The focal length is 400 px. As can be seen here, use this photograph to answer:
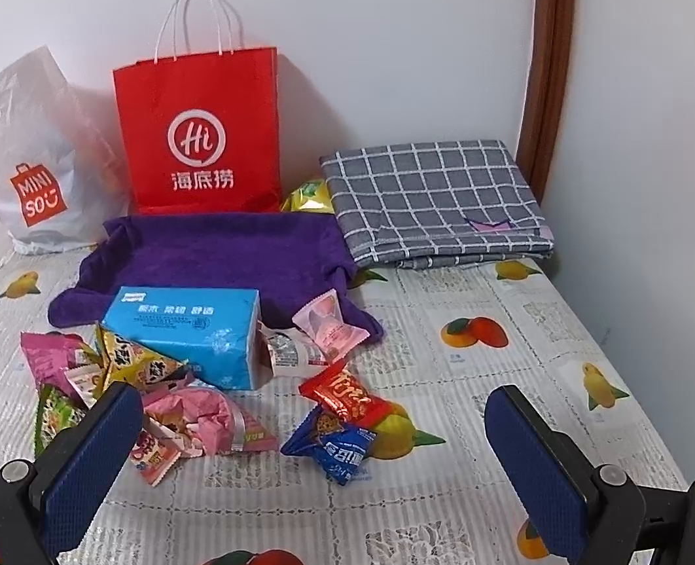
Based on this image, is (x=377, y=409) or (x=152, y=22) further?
(x=152, y=22)

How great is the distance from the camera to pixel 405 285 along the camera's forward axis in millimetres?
519

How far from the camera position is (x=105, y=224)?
538mm

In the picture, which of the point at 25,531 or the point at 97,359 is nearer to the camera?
the point at 25,531

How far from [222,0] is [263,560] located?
0.689 metres

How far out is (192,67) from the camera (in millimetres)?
452

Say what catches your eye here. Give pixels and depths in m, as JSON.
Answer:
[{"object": "red packet", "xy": [343, 395], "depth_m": 0.343}, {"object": "blue packet", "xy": [335, 446], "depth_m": 0.298}]

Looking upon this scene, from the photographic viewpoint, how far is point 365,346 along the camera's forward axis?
424 millimetres

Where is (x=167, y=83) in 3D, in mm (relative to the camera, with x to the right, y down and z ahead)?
(-239, -269, 456)

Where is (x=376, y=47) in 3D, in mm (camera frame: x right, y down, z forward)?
(54, -378, 572)

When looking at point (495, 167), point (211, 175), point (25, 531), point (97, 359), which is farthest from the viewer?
point (495, 167)

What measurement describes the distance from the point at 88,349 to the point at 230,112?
0.356 metres

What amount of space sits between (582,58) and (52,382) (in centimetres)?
85.2

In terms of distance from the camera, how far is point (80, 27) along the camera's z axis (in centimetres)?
44.8

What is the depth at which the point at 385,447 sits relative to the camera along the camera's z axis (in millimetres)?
325

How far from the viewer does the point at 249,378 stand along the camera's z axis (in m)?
0.357

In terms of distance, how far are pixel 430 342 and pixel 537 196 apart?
0.468 metres

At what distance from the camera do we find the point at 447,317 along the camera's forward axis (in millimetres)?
467
